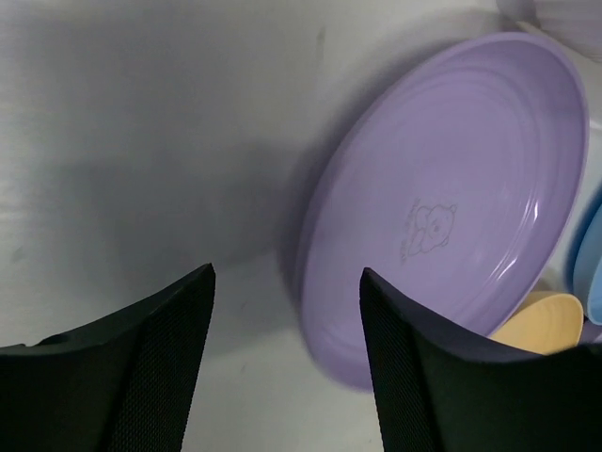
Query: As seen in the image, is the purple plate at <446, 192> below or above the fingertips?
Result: above
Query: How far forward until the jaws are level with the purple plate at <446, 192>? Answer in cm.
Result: 6
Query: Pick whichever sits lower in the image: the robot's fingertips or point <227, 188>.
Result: the robot's fingertips
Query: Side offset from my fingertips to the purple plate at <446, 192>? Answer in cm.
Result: right 8
